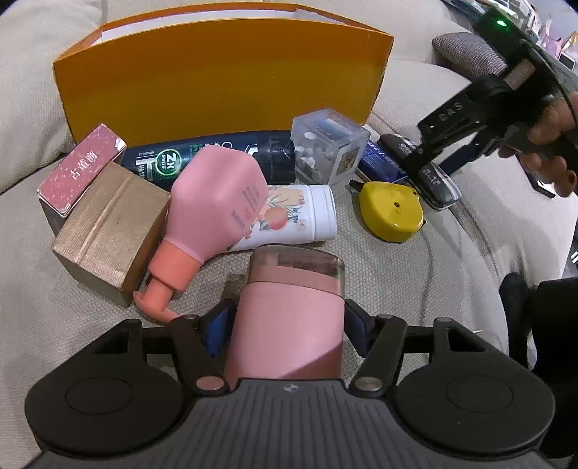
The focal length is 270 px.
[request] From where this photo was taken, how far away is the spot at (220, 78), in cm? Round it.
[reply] 18
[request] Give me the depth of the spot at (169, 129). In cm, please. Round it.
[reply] 19
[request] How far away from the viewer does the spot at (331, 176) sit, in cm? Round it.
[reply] 21
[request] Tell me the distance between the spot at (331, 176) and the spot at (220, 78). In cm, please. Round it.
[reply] 12
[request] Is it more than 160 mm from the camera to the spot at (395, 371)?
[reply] No
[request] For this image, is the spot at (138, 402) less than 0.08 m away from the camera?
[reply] Yes
